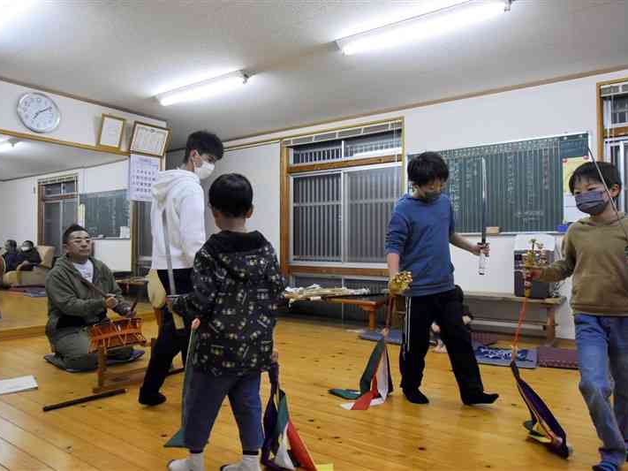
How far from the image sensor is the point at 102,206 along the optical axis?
17.7 ft

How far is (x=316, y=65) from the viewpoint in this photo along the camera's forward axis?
413 cm

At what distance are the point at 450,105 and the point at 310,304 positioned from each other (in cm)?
306

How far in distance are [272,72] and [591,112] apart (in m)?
3.01

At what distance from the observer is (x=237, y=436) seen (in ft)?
6.92

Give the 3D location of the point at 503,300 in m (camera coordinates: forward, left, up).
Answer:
(4.43, -1.88, -0.65)

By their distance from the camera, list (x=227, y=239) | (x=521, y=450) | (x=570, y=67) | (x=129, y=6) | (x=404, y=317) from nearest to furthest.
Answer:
(x=227, y=239) < (x=521, y=450) < (x=404, y=317) < (x=129, y=6) < (x=570, y=67)

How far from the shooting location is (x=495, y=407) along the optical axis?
248cm

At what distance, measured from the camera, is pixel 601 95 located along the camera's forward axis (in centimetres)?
407

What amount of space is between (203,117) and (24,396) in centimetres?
398

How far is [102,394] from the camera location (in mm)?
2702

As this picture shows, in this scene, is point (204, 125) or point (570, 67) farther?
point (204, 125)

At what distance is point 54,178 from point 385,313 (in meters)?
4.02

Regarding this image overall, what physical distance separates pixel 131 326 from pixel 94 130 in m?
3.20

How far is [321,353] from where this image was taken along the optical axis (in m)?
3.89

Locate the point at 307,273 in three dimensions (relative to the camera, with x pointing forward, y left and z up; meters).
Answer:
(6.10, 0.08, -0.51)

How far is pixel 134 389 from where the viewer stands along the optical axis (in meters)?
2.86

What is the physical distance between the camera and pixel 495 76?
428 cm

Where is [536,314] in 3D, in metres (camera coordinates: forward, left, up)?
(4.48, -2.24, -0.79)

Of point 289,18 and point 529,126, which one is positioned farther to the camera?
point 529,126

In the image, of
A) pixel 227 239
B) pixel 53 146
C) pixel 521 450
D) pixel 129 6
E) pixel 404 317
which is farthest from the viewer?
pixel 53 146

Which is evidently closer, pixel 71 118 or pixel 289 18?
pixel 289 18

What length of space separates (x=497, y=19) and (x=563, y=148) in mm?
1635
